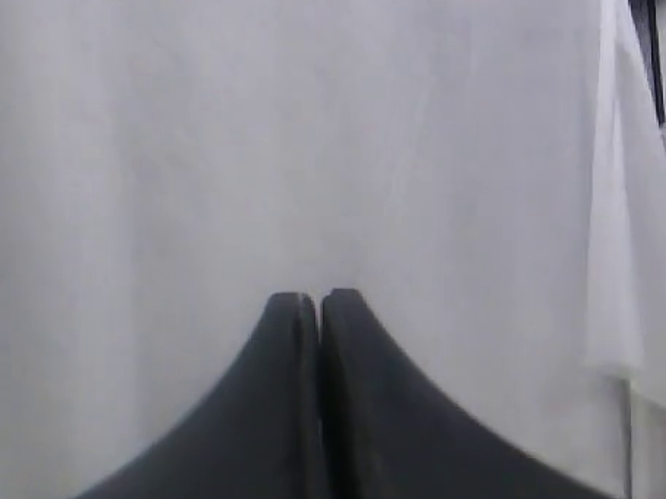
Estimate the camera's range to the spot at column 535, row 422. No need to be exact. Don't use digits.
one hundred four centimetres
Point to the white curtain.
column 213, row 85
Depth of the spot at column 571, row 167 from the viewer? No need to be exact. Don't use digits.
one hundred eight centimetres
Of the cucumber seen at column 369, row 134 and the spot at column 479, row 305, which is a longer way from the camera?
can't see any cucumber
